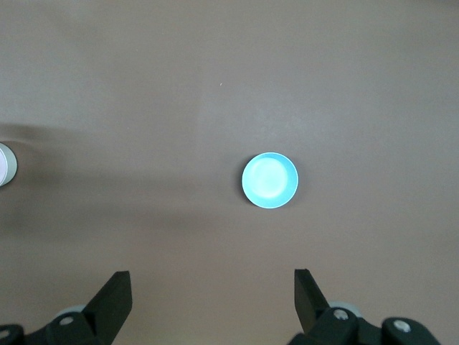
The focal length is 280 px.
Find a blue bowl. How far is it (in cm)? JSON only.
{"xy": [270, 175], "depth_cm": 62.8}
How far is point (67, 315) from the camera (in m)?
0.106
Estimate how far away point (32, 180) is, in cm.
62.8
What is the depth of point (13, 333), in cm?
9.7
